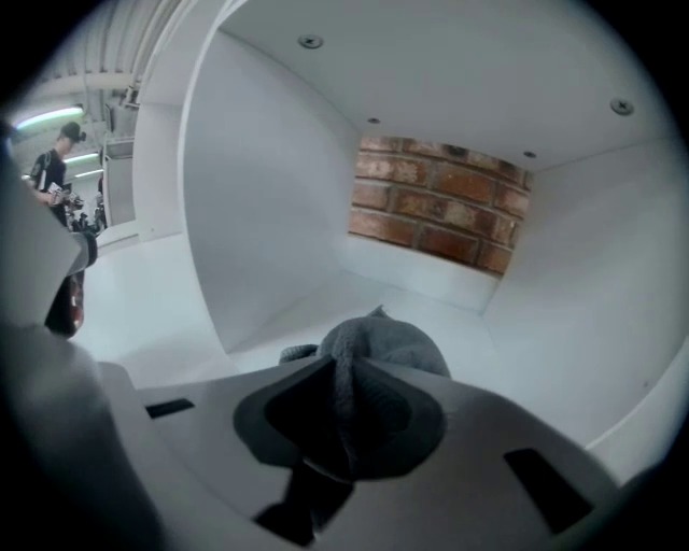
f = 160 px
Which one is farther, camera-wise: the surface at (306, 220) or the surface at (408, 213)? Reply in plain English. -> That would be the surface at (408, 213).
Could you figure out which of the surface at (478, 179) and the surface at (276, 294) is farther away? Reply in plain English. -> I'd go with the surface at (478, 179).
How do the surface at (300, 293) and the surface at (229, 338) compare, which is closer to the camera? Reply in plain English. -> That's the surface at (229, 338).
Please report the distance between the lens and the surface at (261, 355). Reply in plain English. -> 12.7 centimetres.
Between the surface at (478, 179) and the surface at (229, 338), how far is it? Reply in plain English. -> Just about 42.3 centimetres.
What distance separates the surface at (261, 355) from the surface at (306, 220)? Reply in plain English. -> They're about 14.0 centimetres apart.
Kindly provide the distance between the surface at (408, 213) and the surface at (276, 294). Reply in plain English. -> I'd say 27.8 centimetres.
